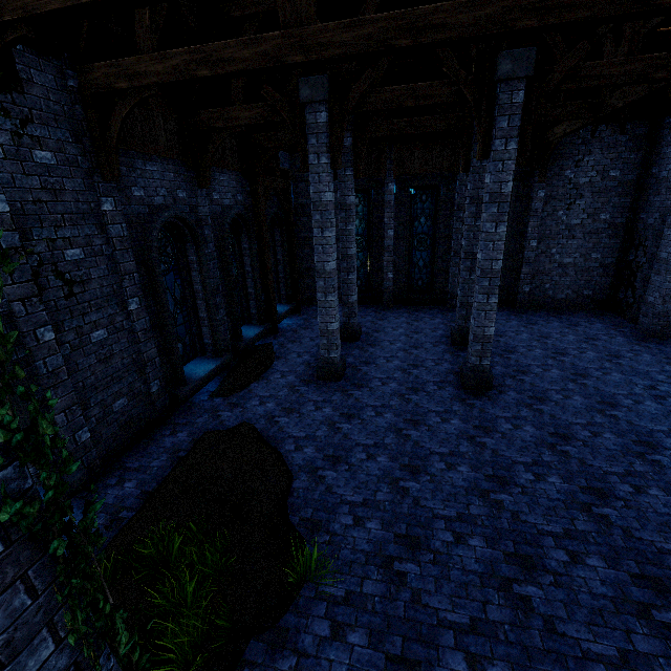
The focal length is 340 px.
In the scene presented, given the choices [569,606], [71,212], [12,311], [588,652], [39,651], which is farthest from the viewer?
[71,212]

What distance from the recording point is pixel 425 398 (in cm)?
854

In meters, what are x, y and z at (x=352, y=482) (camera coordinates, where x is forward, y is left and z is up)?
(6.03, -0.31, -2.65)

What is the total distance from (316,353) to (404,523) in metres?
6.95

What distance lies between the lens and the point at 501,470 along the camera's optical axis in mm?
6156

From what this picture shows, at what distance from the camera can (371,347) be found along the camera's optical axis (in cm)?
1184

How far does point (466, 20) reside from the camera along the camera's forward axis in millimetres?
4285

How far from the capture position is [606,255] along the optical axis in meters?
13.9

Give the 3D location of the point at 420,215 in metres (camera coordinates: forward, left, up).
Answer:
(15.30, -3.90, 5.48)

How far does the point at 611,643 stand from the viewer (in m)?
3.70

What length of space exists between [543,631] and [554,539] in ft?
4.50

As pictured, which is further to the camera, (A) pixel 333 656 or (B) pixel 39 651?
(A) pixel 333 656

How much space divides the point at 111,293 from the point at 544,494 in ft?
28.4

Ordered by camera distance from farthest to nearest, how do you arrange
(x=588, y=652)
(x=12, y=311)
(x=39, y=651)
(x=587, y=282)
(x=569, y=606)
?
(x=587, y=282), (x=12, y=311), (x=569, y=606), (x=588, y=652), (x=39, y=651)

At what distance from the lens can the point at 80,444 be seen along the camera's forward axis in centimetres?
599

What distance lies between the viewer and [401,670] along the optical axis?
3.56 meters

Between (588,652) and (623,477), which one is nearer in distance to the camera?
(588,652)

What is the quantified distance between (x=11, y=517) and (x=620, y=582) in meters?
6.27

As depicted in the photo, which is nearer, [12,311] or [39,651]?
[39,651]

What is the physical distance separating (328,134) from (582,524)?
875 cm

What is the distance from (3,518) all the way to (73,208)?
593 centimetres

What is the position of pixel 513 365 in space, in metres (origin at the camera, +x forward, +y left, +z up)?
(10.09, -5.34, -0.90)

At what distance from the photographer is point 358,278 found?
1697 centimetres
